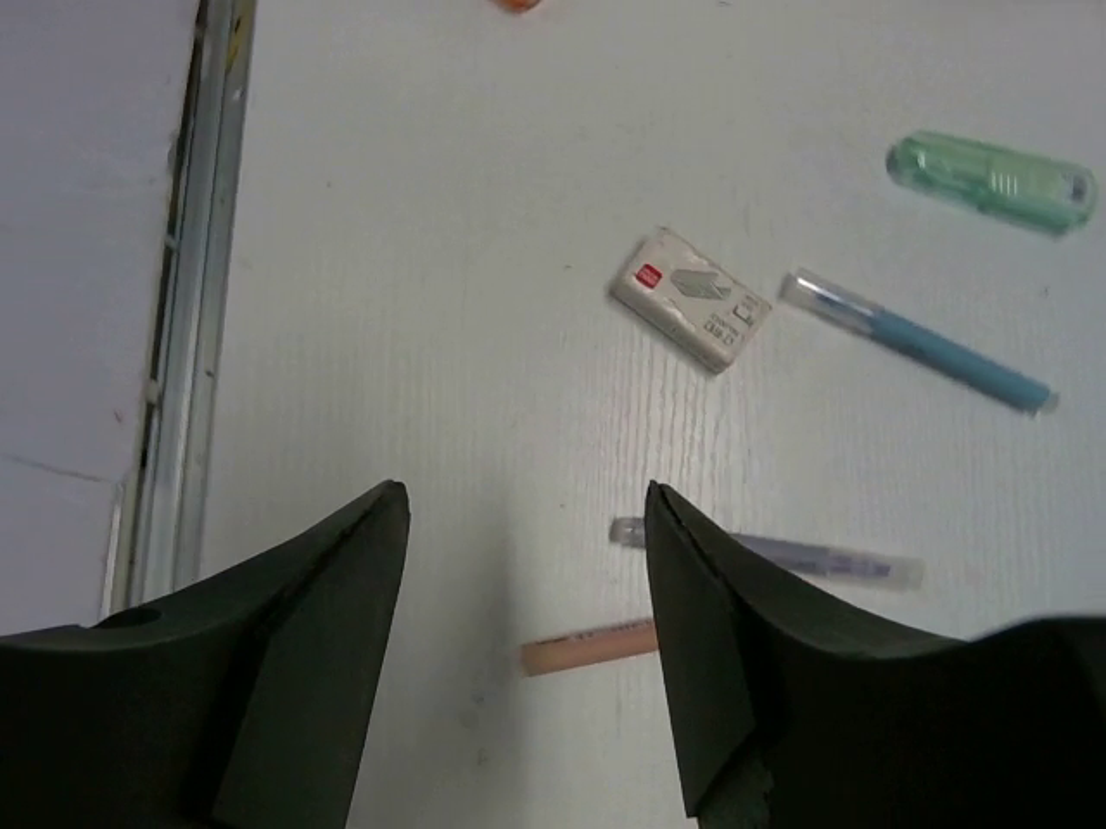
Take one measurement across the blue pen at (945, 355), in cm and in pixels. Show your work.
True size ≈ 12.6 cm
Endpoints: (784, 280), (1055, 407)
Size in the image = √((1055 − 784)² + (407 − 280)²) = 299 px
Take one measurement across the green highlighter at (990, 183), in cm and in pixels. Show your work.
True size ≈ 2.8 cm
Endpoints: (982, 211), (1001, 147)
Size in the image = √((1001 − 982)² + (211 − 147)²) = 67 px
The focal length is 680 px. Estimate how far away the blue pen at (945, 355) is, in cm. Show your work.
Depth = focal length × true size ÷ size in the image = 680 × 12.6 ÷ 299 = 28.7 cm
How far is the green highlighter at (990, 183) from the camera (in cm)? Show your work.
Depth = focal length × true size ÷ size in the image = 680 × 2.8 ÷ 67 = 28.4 cm
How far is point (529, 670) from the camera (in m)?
0.24
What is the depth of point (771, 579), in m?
0.09
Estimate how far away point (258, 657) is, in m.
0.07
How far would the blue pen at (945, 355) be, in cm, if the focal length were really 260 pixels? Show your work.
Depth = focal length × true size ÷ size in the image = 260 × 12.6 ÷ 299 = 11.0 cm
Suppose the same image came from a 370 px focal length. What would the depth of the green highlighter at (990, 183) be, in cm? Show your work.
Depth = focal length × true size ÷ size in the image = 370 × 2.8 ÷ 67 = 15.5 cm
